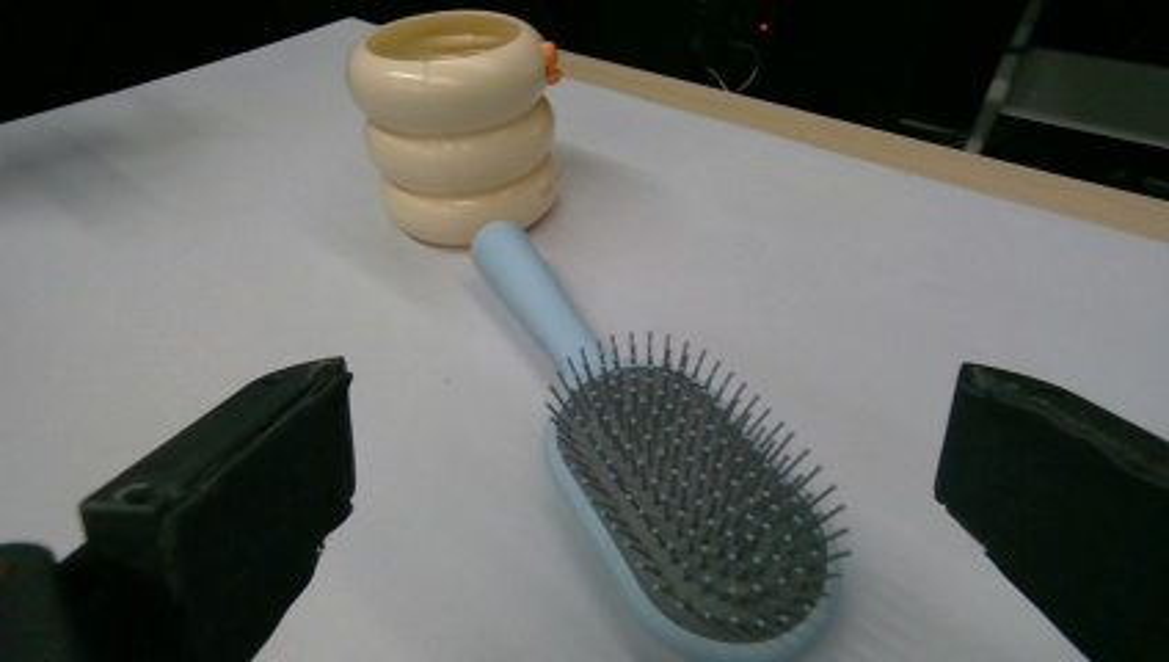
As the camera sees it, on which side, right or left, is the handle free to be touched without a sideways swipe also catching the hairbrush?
left

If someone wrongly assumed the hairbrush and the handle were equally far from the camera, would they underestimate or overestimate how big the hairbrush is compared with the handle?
overestimate

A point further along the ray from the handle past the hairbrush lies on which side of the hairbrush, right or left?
right

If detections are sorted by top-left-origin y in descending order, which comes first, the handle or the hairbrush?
the hairbrush

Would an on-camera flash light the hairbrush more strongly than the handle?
yes

